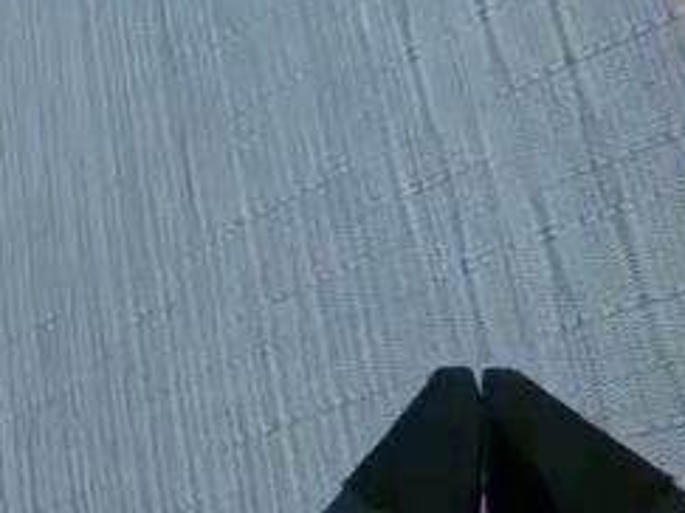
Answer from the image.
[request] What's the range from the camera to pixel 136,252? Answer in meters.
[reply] 0.271 meters.
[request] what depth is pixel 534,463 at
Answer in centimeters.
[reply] 7.9 centimeters.
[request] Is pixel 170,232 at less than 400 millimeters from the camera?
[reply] Yes.
